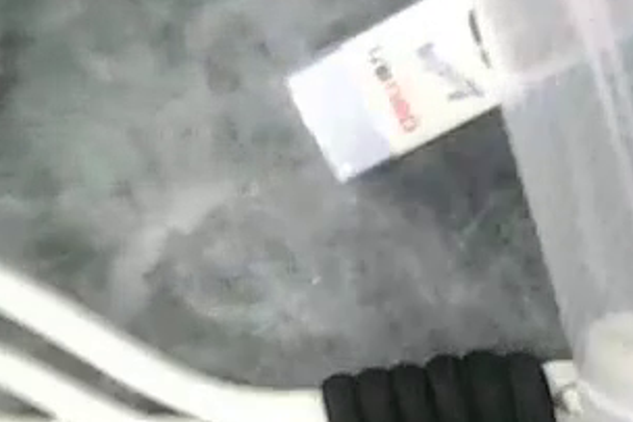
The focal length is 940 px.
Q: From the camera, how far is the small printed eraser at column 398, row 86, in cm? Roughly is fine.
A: 13cm
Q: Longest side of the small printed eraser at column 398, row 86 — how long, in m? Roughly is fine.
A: 0.03m
